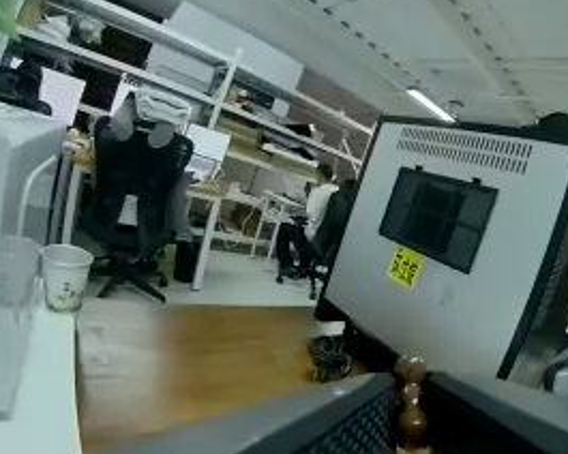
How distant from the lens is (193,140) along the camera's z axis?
254.4cm

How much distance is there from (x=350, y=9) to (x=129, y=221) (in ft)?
9.741

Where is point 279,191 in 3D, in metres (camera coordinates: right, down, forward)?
(-0.055, -0.395, 3.713)

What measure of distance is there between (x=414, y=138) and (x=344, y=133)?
3.511m

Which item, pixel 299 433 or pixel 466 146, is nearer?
pixel 299 433

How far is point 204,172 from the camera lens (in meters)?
2.344

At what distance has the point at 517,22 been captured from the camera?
6.367 feet

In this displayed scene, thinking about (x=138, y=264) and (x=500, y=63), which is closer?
(x=138, y=264)

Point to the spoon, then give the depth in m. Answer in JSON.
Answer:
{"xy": [408, 403], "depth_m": 0.096}

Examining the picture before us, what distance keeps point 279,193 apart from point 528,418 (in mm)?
3565

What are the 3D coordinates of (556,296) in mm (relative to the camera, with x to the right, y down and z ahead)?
(385, 108, 352)

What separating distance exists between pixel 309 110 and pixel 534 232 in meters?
3.718

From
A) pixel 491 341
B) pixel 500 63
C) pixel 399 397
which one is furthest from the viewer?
pixel 500 63

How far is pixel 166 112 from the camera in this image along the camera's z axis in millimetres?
1601

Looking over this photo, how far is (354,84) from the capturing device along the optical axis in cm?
425.8

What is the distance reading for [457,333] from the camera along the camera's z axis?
408 mm

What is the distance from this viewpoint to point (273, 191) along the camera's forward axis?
12.227 ft

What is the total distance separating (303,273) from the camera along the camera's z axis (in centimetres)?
314.1
